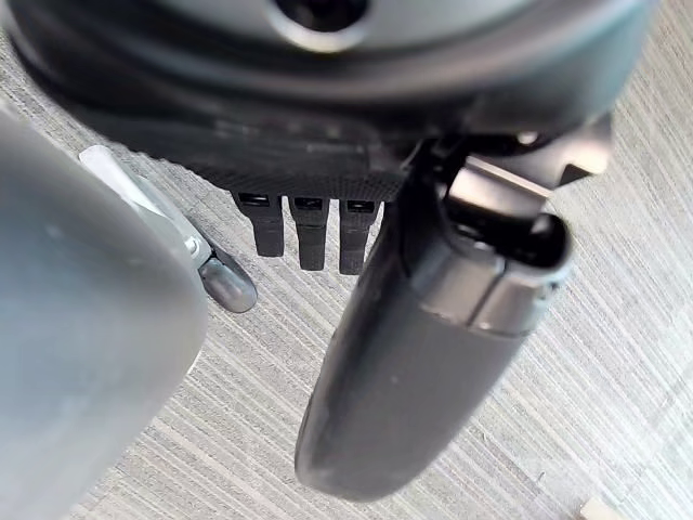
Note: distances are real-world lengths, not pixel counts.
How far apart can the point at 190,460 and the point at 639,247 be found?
108.4cm

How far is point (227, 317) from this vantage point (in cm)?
59.4

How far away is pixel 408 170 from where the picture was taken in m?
0.06

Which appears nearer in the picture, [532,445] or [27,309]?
[27,309]

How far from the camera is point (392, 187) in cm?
7.4

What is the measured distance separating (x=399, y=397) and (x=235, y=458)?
2.227 feet

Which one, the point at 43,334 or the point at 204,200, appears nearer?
the point at 43,334

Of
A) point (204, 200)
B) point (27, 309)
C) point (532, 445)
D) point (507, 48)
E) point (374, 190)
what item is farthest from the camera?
point (532, 445)

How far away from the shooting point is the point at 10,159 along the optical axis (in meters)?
0.13

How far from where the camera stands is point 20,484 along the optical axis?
7.2 cm

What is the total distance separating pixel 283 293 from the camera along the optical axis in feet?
2.00

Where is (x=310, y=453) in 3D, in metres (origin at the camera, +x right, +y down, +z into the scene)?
(-0.013, 0.047, 0.085)

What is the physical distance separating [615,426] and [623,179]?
60.0 cm

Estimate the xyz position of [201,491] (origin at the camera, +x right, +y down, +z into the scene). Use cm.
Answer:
(-29.3, 40.5, 60.0)

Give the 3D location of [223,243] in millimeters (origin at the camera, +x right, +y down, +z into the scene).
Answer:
(-244, -49, 579)

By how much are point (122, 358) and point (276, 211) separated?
9.5cm

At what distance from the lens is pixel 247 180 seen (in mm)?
75

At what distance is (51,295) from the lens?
112 mm

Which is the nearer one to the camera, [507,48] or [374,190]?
[507,48]

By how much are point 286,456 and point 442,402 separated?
2.208 feet

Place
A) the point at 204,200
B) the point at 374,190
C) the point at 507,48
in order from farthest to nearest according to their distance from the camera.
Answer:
the point at 204,200 → the point at 374,190 → the point at 507,48

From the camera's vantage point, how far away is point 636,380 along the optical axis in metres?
0.81

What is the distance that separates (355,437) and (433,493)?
77.8 centimetres
